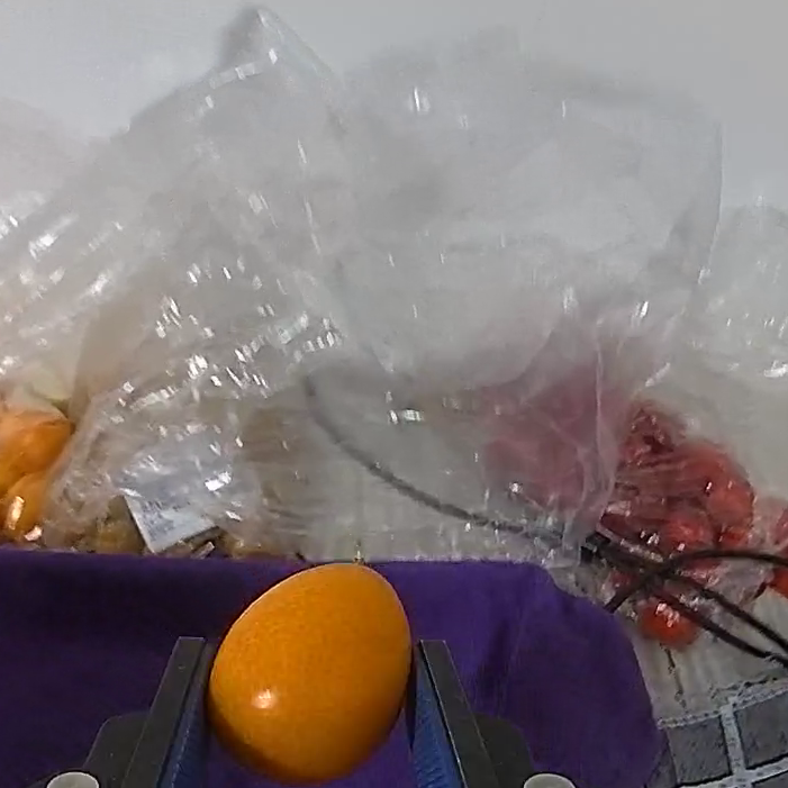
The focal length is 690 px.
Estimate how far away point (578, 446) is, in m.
0.212
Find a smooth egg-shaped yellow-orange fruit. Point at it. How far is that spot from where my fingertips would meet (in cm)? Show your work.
Where the fingertips would meet: at (315, 674), depth ~ 12.9 cm
Smooth egg-shaped yellow-orange fruit: at (313, 670), depth ~ 10.2 cm
Ahead = object depth - fingertip depth = 10.2 - 12.9 = -2.7 cm
Right of the fingertips ~ -0.1 cm
Down from the fingertips ~ -0.8 cm
Distance = sqrt(ahead**2 + right**2 + down**2) = sqrt((-2.7)**2 + (-0.1)**2 + (-0.8)**2) = 2.8 cm
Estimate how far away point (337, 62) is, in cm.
26.4
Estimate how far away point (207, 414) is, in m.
0.244
